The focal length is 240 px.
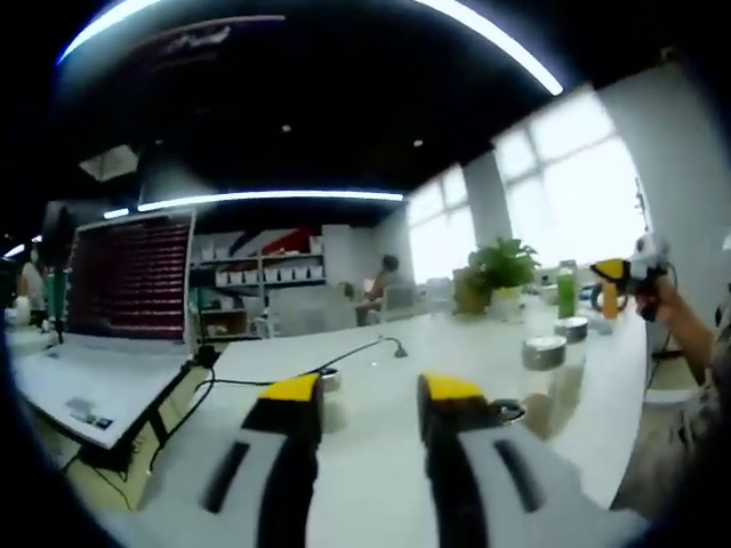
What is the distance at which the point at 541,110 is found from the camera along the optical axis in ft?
5.736

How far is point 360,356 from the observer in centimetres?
67.5

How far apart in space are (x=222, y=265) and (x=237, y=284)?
0.608m

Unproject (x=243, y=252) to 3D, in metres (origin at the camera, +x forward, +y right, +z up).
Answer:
(4.871, -2.926, 0.393)

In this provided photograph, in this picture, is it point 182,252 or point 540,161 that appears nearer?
point 182,252

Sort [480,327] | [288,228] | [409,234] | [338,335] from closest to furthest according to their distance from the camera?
[480,327]
[338,335]
[409,234]
[288,228]

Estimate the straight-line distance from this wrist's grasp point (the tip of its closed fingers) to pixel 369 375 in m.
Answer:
0.432

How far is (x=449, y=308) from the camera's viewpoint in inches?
43.95

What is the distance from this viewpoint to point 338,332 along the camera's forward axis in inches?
43.83

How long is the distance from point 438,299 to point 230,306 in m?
4.855

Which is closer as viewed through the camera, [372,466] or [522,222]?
[372,466]

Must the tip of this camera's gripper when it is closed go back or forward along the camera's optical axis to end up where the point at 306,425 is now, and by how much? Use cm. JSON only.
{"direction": "back", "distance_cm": 5.4}

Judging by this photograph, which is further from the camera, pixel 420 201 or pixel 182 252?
pixel 420 201

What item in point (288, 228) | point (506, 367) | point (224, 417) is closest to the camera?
point (224, 417)

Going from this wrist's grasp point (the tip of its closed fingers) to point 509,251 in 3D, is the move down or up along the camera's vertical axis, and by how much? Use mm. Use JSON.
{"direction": "up", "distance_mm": 136}

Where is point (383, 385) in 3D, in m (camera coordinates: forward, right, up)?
(0.449, 0.023, -0.237)

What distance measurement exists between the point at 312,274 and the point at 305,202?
1608 mm

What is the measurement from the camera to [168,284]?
270mm

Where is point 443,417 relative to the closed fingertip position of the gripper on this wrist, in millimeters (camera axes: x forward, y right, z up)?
(-49, 30, -5)

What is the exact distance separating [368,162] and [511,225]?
7.605 feet

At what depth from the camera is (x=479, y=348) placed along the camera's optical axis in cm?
58.7

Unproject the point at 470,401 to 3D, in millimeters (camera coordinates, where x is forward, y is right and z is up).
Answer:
(84, 41, -56)

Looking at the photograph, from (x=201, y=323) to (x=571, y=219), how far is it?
16.662 feet

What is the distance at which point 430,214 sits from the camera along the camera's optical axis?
4.148 meters

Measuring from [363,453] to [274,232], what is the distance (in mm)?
5623

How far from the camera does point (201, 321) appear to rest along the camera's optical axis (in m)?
2.978

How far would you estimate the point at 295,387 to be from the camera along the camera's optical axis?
9.3 centimetres
